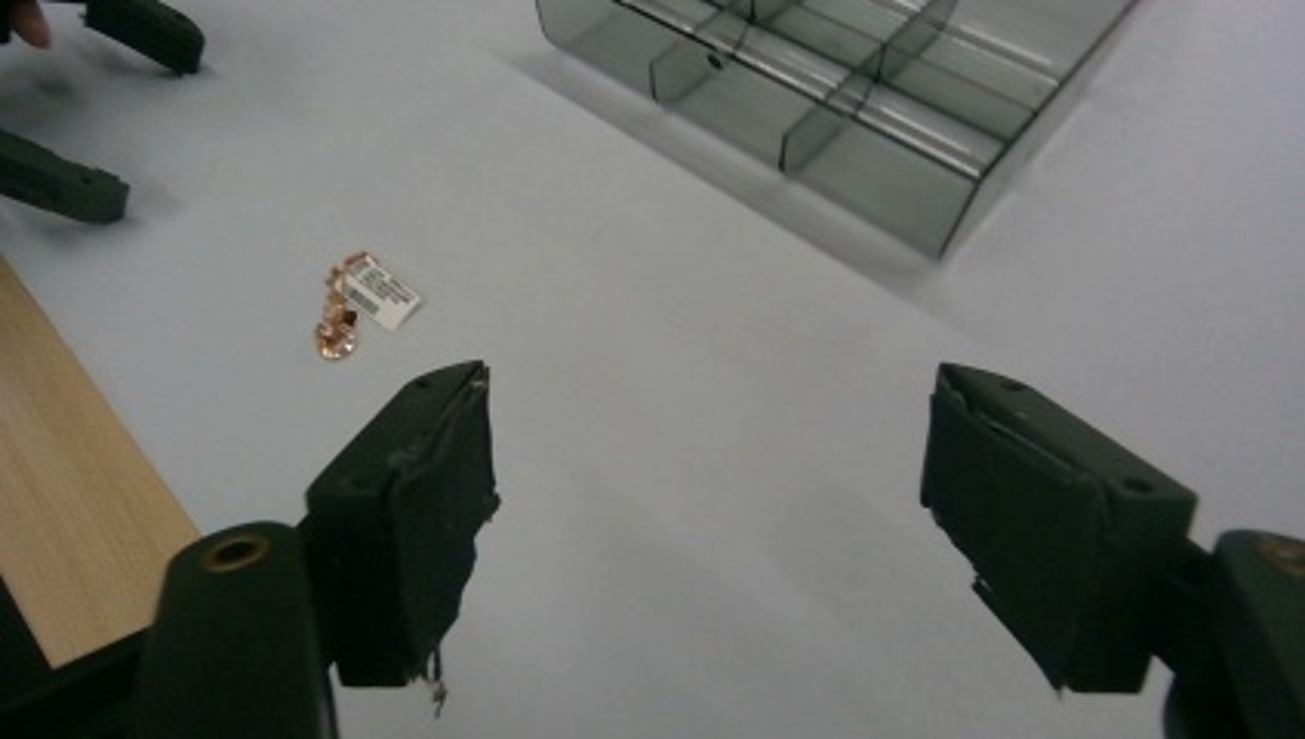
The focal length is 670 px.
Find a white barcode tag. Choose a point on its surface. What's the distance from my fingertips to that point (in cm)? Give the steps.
Where the fingertips would meet: at (704, 408), depth ≈ 11.2 cm
White barcode tag: at (383, 300), depth ≈ 22.9 cm
Ahead = object depth − fingertip depth = 22.9 − 11.2 = 11.7 cm
Right of the fingertips ≈ -10.1 cm
Down from the fingertips ≈ -3.0 cm
Distance = √(ahead² + right² + down²) = √(11.7² + (-10.1)² + (-3.0)²) = 15.7 cm
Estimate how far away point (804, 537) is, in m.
0.186
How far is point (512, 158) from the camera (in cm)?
25.8
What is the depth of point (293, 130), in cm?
27.2
